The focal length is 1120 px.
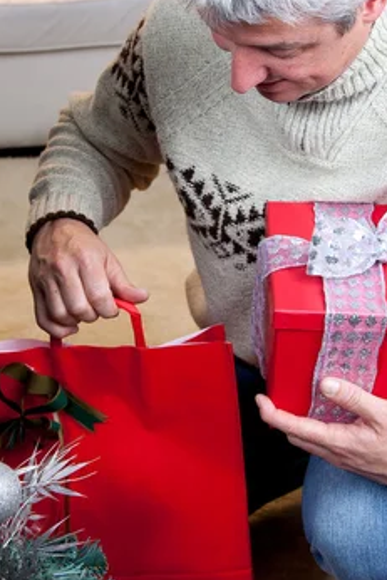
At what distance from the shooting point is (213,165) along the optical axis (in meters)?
1.30

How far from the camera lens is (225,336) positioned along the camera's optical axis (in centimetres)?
135

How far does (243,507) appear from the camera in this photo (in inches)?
50.7

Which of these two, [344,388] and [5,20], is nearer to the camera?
[344,388]

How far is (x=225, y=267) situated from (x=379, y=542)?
0.36m

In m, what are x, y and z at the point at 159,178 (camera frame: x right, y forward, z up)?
(-0.08, 2.62, 0.26)

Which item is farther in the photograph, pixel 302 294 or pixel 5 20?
pixel 5 20

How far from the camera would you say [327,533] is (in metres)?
1.26

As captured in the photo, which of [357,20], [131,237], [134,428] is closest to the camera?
[357,20]

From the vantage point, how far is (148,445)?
126cm

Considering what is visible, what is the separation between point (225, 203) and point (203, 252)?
0.34 feet

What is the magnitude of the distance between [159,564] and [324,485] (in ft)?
0.70

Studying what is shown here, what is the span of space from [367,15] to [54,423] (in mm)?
538

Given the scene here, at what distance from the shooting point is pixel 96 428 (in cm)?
125

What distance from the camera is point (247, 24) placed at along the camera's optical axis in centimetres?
101

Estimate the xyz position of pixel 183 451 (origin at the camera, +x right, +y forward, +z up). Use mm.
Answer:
(-11, 1262, -181)

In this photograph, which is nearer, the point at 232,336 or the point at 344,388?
the point at 344,388

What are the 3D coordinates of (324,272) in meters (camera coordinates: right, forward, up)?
(0.13, 1.08, 0.02)

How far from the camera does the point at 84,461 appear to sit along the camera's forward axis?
1.26 m

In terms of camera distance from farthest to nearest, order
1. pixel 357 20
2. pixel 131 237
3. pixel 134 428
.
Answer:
pixel 131 237, pixel 134 428, pixel 357 20

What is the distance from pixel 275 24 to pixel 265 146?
0.92 feet

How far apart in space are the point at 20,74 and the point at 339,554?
5.54 ft

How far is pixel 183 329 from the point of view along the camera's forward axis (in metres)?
2.07
